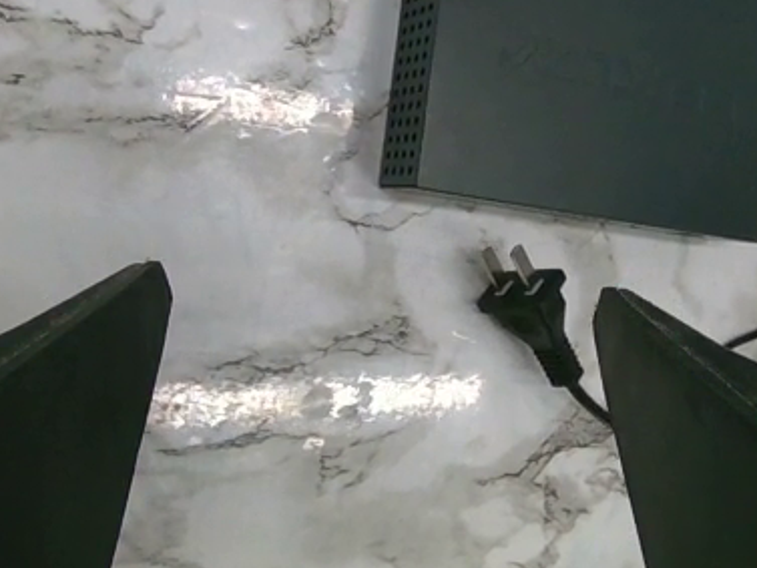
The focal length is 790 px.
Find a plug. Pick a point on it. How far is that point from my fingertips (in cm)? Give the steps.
Where the fingertips would meet: pixel (373, 311), depth ≈ 14.9 cm
Plug: pixel (525, 302), depth ≈ 26.0 cm
Forward = object depth − fingertip depth = 26.0 − 14.9 = 11.1 cm
Right of the fingertips ≈ 4.5 cm
Down from the fingertips ≈ 1.1 cm
Total distance = √(forward² + right² + down²) = √(11.1² + 4.5² + 1.1²) = 12.0 cm
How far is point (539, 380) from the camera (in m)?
0.288
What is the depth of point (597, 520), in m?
0.304
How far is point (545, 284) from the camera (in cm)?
26.0
